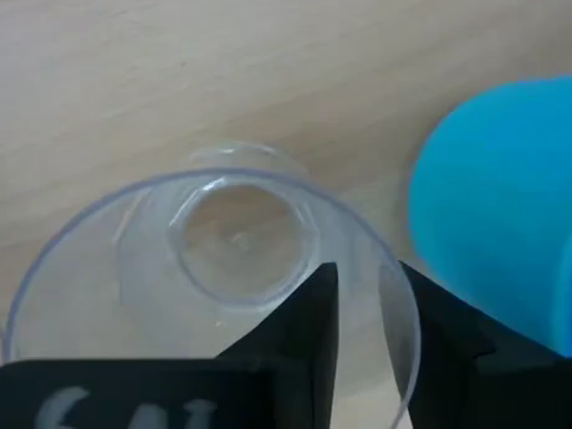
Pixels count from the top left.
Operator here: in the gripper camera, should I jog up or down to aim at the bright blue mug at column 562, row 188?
up
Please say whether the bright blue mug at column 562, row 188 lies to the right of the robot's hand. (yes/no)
yes
